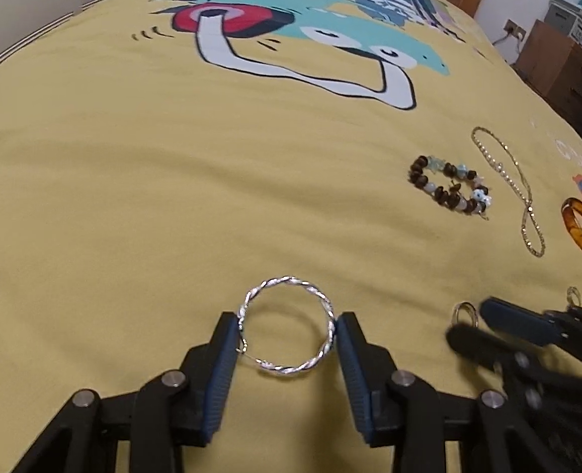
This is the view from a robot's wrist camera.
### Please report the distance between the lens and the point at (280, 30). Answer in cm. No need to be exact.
34

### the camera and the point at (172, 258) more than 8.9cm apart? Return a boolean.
True

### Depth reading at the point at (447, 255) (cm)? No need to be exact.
17

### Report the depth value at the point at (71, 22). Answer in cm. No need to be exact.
41

